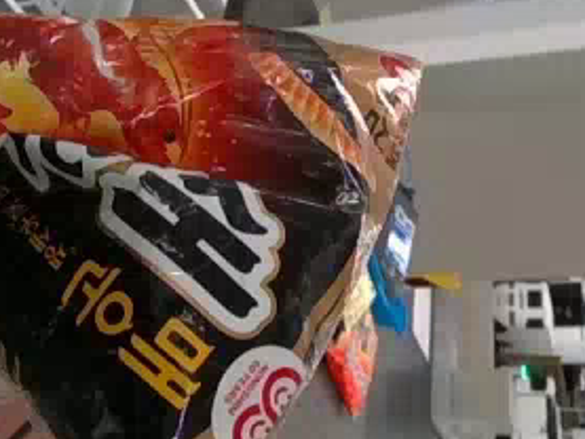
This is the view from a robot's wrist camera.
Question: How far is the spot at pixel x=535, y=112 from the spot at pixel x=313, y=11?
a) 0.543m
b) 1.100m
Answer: a)

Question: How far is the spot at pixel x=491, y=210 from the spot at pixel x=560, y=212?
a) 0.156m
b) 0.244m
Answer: a)

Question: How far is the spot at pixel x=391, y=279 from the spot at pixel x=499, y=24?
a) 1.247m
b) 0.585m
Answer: a)

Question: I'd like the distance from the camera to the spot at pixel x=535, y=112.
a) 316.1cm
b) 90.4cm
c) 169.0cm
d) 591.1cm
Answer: c)

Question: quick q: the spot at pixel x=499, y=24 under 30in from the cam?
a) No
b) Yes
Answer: b)

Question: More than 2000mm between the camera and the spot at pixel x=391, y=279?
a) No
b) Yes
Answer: a)

